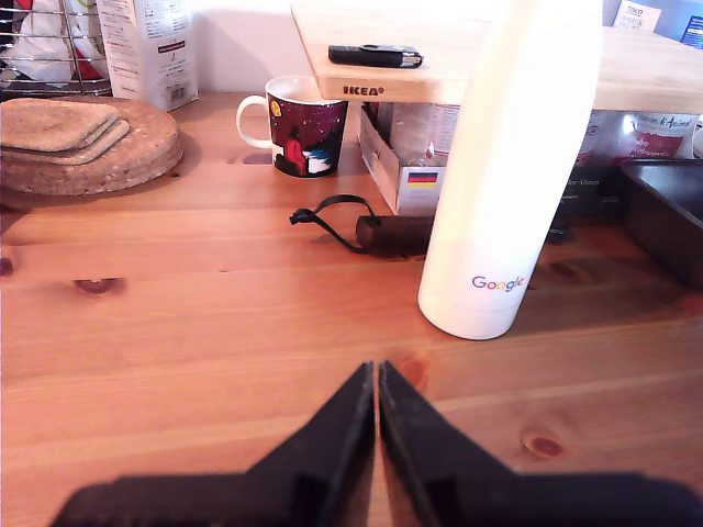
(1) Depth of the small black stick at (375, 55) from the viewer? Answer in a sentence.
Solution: The estimated depth of the small black stick at (375, 55) from the camera is 14 in.
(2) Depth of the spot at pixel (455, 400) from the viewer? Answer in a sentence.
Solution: The estimated depth of the spot at pixel (455, 400) from the camera is 12 in.
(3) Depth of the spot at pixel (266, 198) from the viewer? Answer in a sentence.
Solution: The estimated depth of the spot at pixel (266, 198) from the camera is 19 in.
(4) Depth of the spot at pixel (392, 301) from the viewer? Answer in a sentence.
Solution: The estimated depth of the spot at pixel (392, 301) from the camera is 15 in.
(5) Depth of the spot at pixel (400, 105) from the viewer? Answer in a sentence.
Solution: The estimated depth of the spot at pixel (400, 105) from the camera is 18 in.
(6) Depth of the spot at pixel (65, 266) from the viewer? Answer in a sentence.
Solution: The estimated depth of the spot at pixel (65, 266) from the camera is 14 in.
